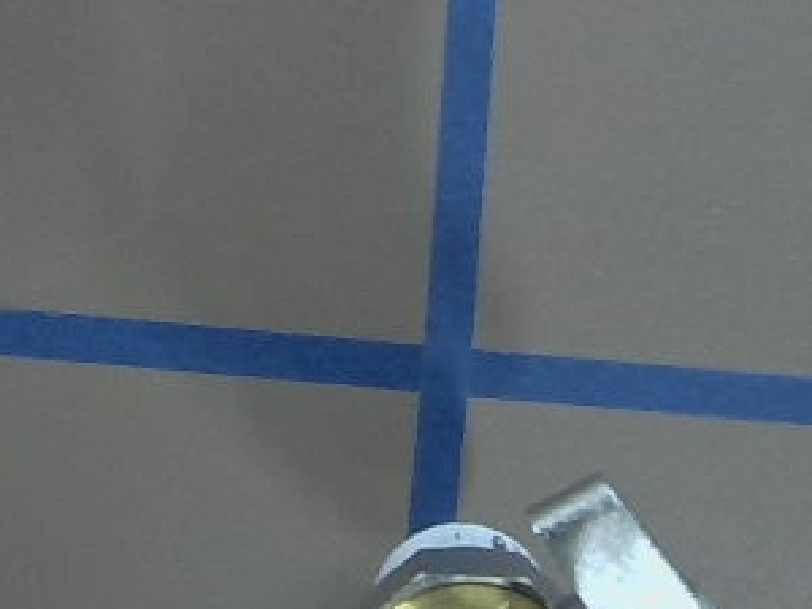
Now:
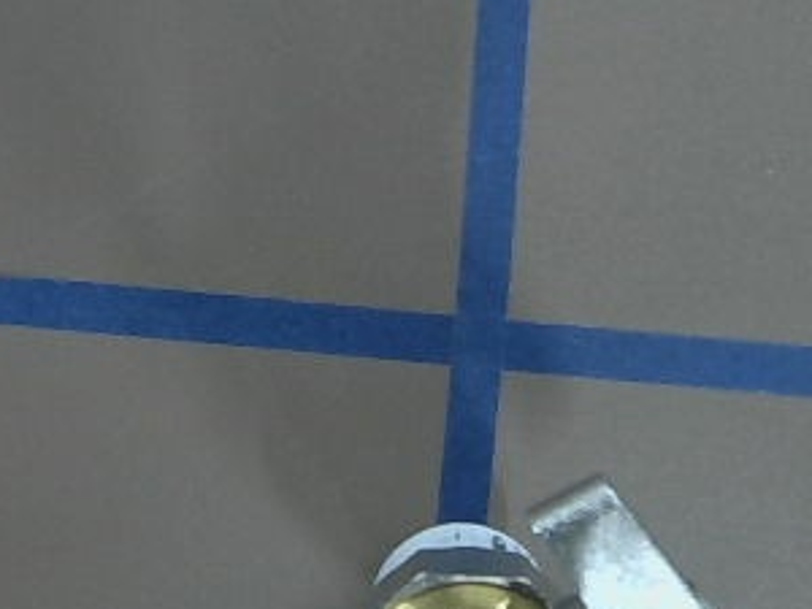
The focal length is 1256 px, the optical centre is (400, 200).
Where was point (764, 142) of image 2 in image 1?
[714, 181]
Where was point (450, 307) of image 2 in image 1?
[420, 337]
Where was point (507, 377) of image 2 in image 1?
[474, 403]
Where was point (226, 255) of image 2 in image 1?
[208, 289]
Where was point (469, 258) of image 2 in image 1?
[438, 291]
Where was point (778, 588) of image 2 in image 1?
[730, 602]
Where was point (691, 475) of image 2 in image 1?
[648, 495]
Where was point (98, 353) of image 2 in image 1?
[88, 382]
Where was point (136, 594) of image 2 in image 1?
out of view
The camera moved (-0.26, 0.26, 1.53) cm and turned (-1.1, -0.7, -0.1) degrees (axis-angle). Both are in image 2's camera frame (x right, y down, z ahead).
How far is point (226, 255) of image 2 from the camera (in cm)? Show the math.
In image 1: (208, 289)
Lens distortion: small
Without the rotation = (208, 289) rotated by (1.1, 0.7, 0.1) degrees = (224, 264)
Shift in y = 264 - 255 = 9 px, too small to triangulate
Depth: about 24.3 cm
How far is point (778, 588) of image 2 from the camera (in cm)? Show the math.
In image 1: (730, 602)
Lens distortion: small
Without the rotation = (730, 602) rotated by (1.1, 0.7, 0.1) degrees = (744, 577)
Shift in x = 744 - 778 = -34 px
Pixels from centre = 744 - 400 = 344 px
Depth = (focal length * move right - pixels from centre * move ahead) / shift = (1256 * (-0.26) - 344 * 1.53) / (-34) = (-326.56 - 526.32) / (-34) = -852.88 / (-34) = 25.1 cm
